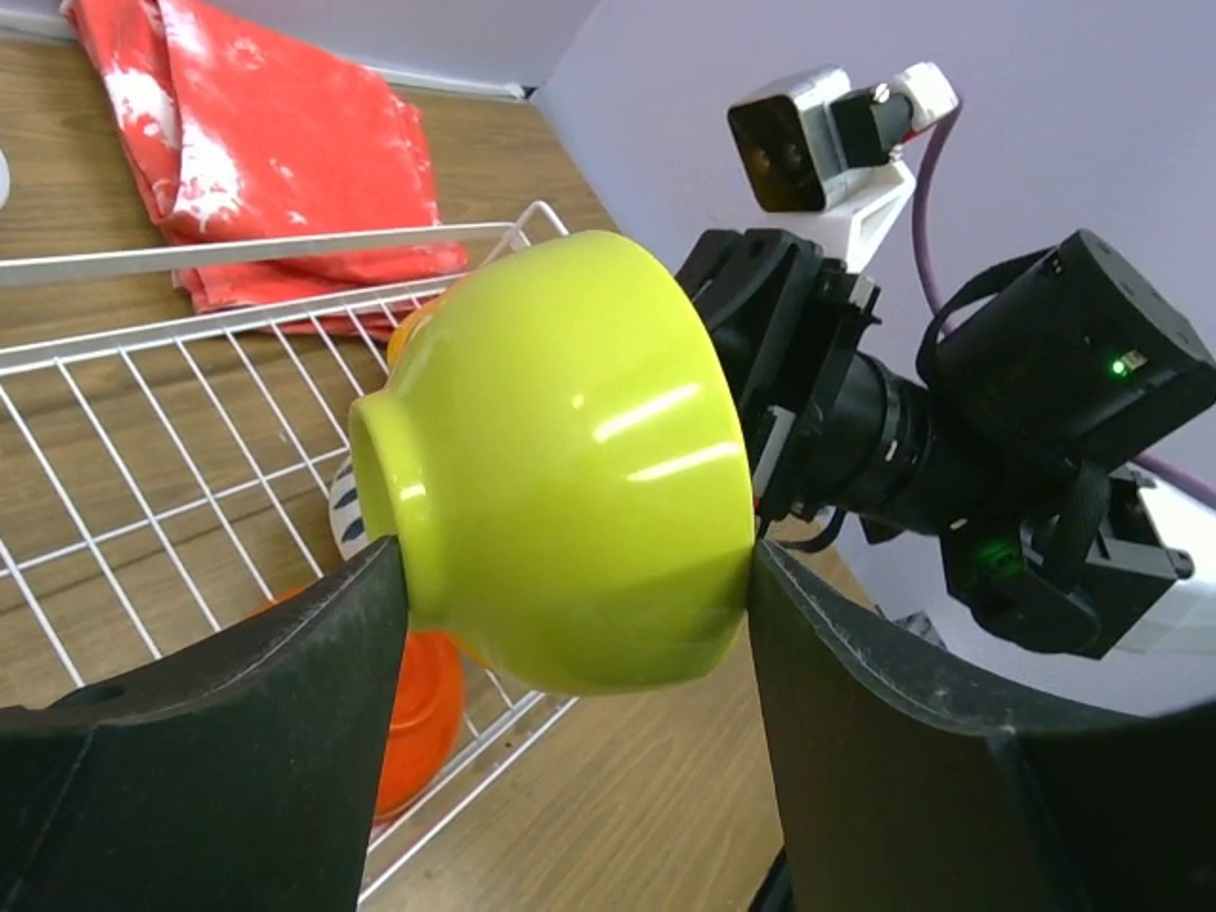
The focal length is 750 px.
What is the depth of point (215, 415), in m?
0.413
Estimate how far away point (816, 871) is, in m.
0.096
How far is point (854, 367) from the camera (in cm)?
25.3
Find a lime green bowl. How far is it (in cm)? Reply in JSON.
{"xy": [551, 456], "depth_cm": 13.0}
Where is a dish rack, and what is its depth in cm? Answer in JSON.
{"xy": [175, 447], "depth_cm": 39.0}
